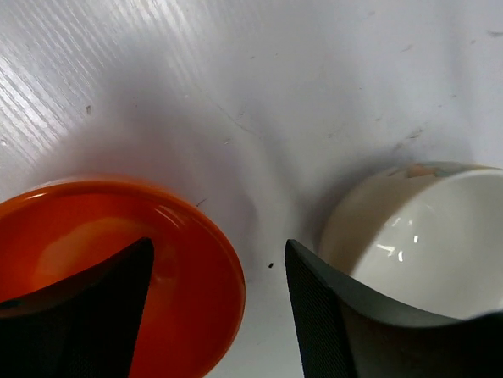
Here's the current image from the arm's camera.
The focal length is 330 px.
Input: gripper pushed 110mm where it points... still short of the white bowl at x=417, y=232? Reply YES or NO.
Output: NO
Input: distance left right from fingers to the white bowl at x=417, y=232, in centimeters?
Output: Approximately 13cm to the right.
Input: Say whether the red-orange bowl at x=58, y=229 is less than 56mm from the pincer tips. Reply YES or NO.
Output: NO
